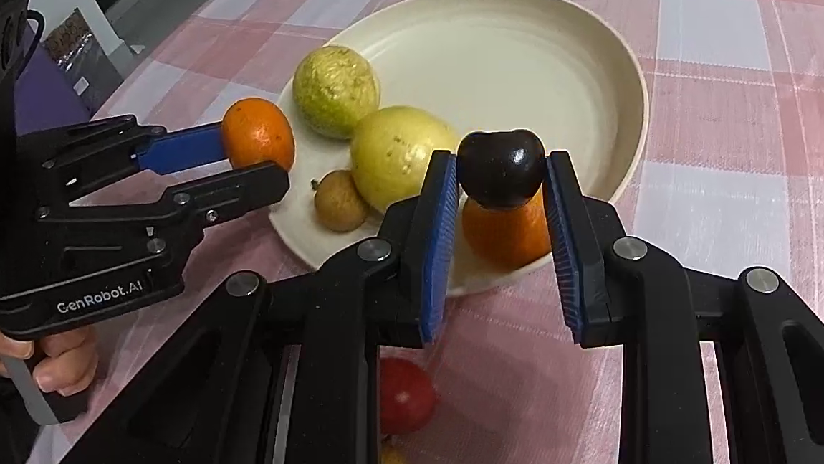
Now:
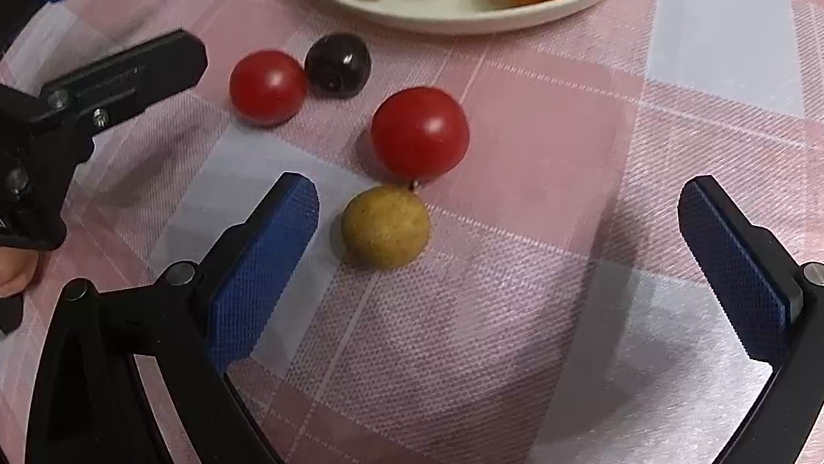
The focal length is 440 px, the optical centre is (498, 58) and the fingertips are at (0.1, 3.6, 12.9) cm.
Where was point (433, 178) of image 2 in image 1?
[408, 432]
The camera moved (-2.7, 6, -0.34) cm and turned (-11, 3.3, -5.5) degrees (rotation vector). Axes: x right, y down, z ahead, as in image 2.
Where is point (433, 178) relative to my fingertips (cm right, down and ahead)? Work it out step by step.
Same point in image 1: (408, 432)
Lens distortion: too large to triangulate
Depth ≈ 12.5 cm
Right of the camera = (x - centre x) × depth / focal length = (433 - 498) × 12.5 / 440 = -1.8 cm
Down from the camera = (y - centre y) × depth / focal length = (178 - 58) × 12.5 / 440 = 3.4 cm
From the fingertips = (right, down, depth) - fingertips = (-1.8, 3.4, 12.5) - (0.1, 3.6, 12.9) = (-1.9, -0.2, -0.4) cm
Between the fingers? maybe
